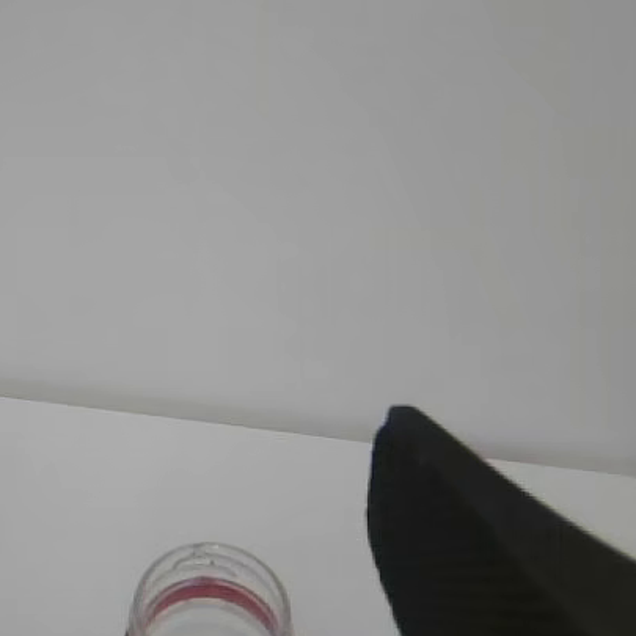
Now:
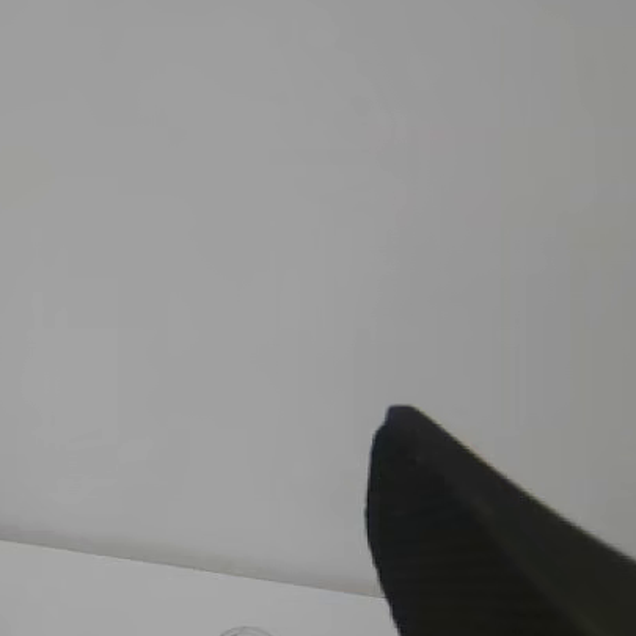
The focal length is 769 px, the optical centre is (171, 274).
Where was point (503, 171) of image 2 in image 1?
out of view
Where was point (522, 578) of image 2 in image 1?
on the gripper
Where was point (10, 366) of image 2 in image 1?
out of view
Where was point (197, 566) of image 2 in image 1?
[126, 411]
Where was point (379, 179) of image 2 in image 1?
out of view
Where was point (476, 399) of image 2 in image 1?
[510, 186]
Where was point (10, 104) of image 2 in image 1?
out of view
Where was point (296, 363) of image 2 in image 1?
[264, 139]
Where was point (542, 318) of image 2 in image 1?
[622, 61]
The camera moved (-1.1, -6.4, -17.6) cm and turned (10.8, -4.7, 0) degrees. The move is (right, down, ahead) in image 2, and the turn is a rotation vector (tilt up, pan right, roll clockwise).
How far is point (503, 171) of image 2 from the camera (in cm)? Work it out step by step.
Same point in image 1: out of view, so can't triangulate
Depth by eye: about 53.0 cm
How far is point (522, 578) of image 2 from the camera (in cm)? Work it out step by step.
Same point in image 1: it moves with the camera, so can't triangulate
Depth by eye: about 7.4 cm
